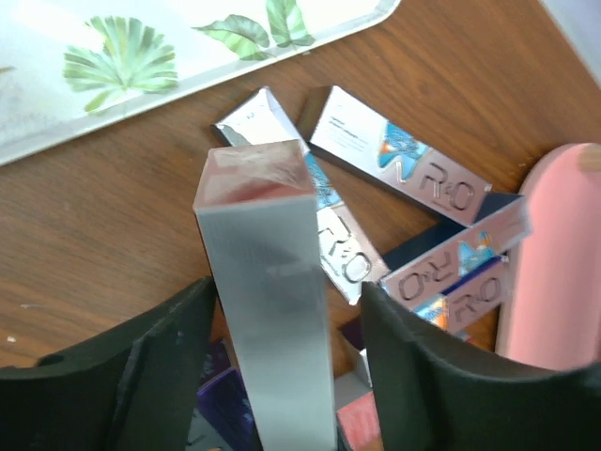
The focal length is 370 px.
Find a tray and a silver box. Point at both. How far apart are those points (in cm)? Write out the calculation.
Tray: pixel (86, 65), depth ≈ 23.8 cm
Silver box: pixel (255, 199), depth ≈ 11.7 cm
Gap across the image ≈ 16.2 cm
Depth gap = 23.8 - 11.7 = 12.1 cm
Distance = sqrt(gap across the image^2 + depth gap^2) = sqrt(16.2^2 + 12.1^2) = 20.2 cm
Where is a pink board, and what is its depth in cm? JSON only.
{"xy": [549, 326], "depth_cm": 45.5}
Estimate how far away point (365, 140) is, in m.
0.292
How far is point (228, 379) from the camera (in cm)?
27.7
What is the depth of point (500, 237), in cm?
37.2
